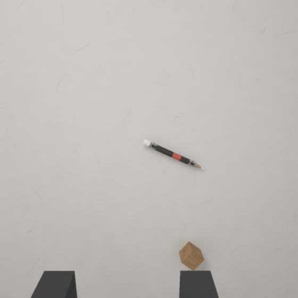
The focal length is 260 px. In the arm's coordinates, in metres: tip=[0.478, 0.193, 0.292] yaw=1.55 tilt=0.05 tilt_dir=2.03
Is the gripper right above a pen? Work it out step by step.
Pen: pixel (171, 153)
Spot straight below the gripper: (133, 148)
Error right in the image ≈ 0.049 m
Error up in the image ≈ -0.006 m
Image right, in the arm's axes = (cos(yaw), sin(yaw)) = (cos(1.55), sin(1.55)) = (0.021, 1.000)
Image up, in the arm's axes = (-sin(yaw), cos(yaw)) = (-1.000, 0.021)
Move = error right * image right + error up * image up = 0.049 * (0.021, 1.000) + (-0.006) * (-1.000, 0.021) = (0.007, 0.049) m
Goal = tip + move = (0.478, 0.193) + (0.007, 0.049) = (0.485, 0.242) m
Length of the move = sqrt(0.007^2 + 0.049^2) = 0.049 m
Lined up (within 0.02 m)? 0.049 >= 0.02, so no
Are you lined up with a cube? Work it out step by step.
Cube: pixel (191, 256)
Spot straight below the gripper: (133, 148)
Error right in the image ≈ 0.079 m
Error up in the image ≈ -0.151 m
Image right, in the arm's axes = (cos(yaw), sin(yaw)) = (cos(1.55), sin(1.55)) = (0.021, 1.000)
Image up, in the arm's axes = (-sin(yaw), cos(yaw)) = (-1.000, 0.021)
Move = error right * image right + error up * image up = 0.079 * (0.021, 1.000) + (-0.151) * (-1.000, 0.021) = (0.153, 0.076) m
Goal = tip + move = (0.478, 0.193) + (0.153, 0.076) = (0.631, 0.269) m
Length of the move = sqrt(0.153^2 + 0.076^2) = 0.171 m
Lined up (within 0.02 m)? 0.171 >= 0.02, so no
